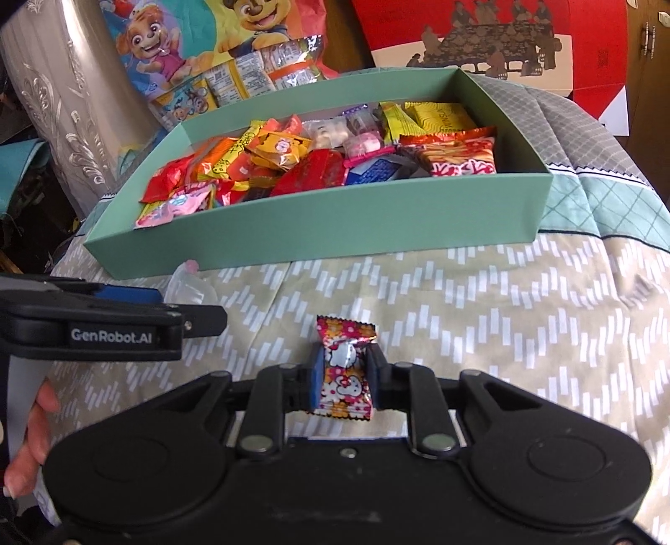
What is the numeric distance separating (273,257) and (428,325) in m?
0.117

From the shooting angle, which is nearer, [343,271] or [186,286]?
[186,286]

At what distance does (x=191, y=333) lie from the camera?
146 mm

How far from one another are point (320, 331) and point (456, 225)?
107 mm

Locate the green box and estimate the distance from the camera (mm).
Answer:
[335,227], 192 mm

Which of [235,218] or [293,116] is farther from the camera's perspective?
[293,116]

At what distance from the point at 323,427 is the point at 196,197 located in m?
0.199

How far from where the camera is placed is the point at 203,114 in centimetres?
34.9

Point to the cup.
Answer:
(189,289)

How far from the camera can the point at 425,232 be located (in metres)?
0.191

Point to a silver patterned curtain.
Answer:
[55,105]

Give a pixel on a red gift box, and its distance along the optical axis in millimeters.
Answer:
(482,46), 356 millimeters

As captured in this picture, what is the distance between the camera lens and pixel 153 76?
1.174 feet

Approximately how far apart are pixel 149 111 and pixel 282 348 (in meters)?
0.657

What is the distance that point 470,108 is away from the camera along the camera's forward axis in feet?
0.901

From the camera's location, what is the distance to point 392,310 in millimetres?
184

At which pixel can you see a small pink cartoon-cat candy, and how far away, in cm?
(346, 336), 14.5 cm

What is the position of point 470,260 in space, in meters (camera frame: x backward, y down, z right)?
(-0.192, -0.010, 0.081)

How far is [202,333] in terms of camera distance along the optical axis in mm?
155

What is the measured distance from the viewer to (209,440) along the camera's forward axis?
0.173 feet

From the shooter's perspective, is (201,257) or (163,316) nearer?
(163,316)

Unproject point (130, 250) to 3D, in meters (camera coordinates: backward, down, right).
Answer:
(-0.217, -0.022, -0.183)
